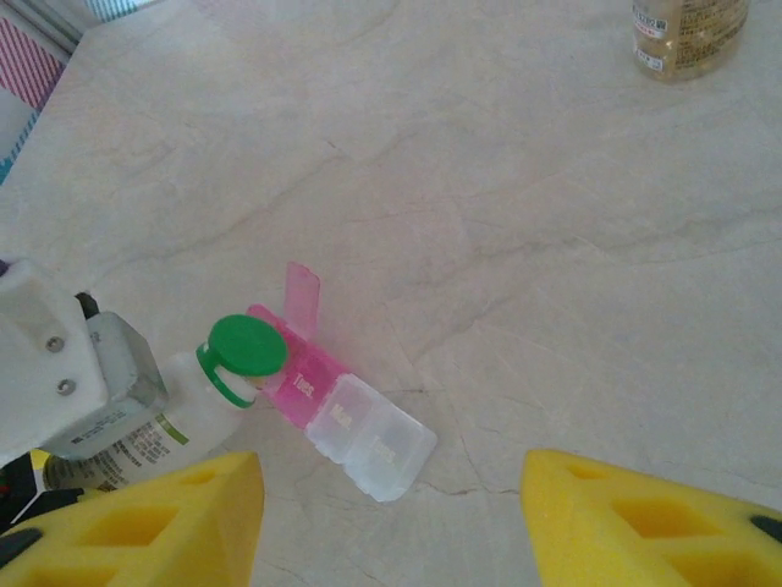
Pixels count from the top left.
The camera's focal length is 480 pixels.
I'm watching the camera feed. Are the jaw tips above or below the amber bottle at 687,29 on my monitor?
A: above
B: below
B: below
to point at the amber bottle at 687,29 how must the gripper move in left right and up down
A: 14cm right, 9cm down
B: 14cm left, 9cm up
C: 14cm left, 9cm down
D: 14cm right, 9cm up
D: 14cm right, 9cm up
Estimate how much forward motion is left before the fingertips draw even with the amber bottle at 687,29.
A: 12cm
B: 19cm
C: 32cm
B: 19cm
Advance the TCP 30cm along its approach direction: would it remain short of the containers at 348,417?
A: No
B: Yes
A: No
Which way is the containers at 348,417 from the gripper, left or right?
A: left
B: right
A: left
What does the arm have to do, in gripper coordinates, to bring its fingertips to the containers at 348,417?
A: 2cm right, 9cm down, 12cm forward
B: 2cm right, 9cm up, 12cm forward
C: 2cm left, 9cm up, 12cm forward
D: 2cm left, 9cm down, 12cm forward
D: 2cm left, 9cm down, 12cm forward
